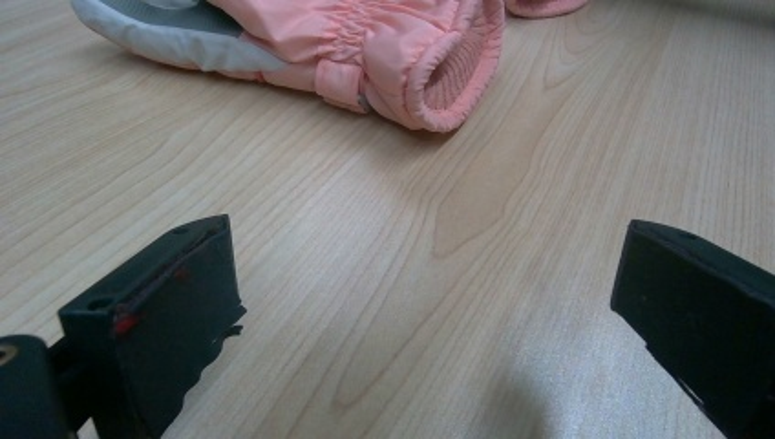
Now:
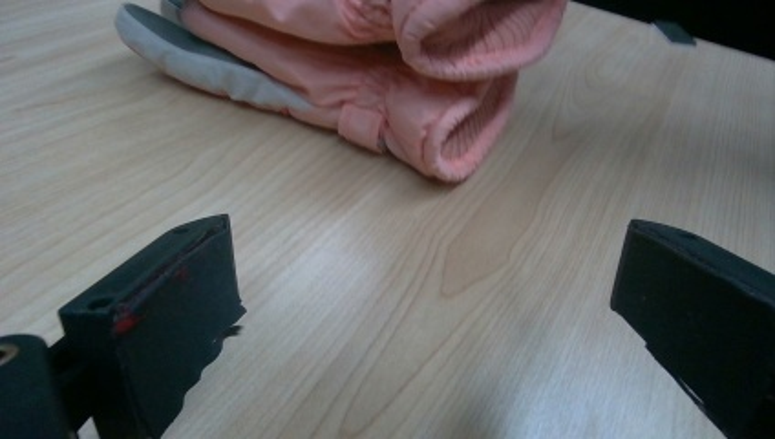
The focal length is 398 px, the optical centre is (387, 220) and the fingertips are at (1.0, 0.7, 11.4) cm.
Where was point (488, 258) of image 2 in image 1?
[482, 214]
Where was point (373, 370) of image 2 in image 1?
[366, 338]
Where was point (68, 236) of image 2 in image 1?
[40, 227]
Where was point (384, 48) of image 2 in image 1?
out of view
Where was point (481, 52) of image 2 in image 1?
out of view
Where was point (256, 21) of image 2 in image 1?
out of view
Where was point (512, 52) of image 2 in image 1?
out of view
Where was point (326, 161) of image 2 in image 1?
[307, 129]
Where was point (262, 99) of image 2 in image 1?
[234, 66]
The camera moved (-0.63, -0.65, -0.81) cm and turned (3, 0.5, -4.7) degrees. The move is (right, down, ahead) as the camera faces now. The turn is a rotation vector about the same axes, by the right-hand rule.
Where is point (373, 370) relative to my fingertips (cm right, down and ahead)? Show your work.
Match in image 1: (366, 338)
Lens distortion: small
Without the rotation = (366, 338) rotated by (-3, -0.5, 4.7) degrees = (351, 359)
Shift in x = 351 - 373 = -22 px
Pixels from centre = 351 - 387 = -36 px
Depth = (focal length * move right - pixels from centre * move ahead) / shift = (398 * (-0.63) - (-36) * (-0.81)) / (-22) = (-250.74 - 29.16) / (-22) = -279.9 / (-22) = 12.7 cm
Right of the camera = (x - centre x) * depth / focal length = (373 - 387) * 12.7 / 398 = -0.4 cm
Down from the camera = (y - centre y) * depth / focal length = (370 - 220) * 12.7 / 398 = 4.8 cm
Offset = (right, down, depth) - fingertips = (-0.4, 4.8, 12.7) - (1.0, 0.7, 11.4) = (-1.4, 4.1, 1.3) cm
Between the fingers? no
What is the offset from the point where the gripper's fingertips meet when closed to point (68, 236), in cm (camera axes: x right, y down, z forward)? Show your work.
Match in image 1: (40, 227)
Lens distortion: small
Without the rotation = (40, 227) rotated by (-3, -0.5, 4.7) degrees = (33, 219)
Shift in x = 33 - 68 = -35 px
Pixels from centre = 33 - 387 = -354 px
Depth = (focal length * move right - pixels from centre * move ahead) / shift = (398 * (-0.63) - (-354) * (-0.81)) / (-35) = (-250.74 - 286.74) / (-35) = -537.48 / (-35) = 15.4 cm
Right of the camera: about -12.5 cm
Down from the camera: about 0.7 cm
Offset = (right, down, depth) - fingertips = (-12.5, 0.7, 15.4) - (1.0, 0.7, 11.4) = (-13.5, 0.0, 4.0) cm
Between the fingers? no
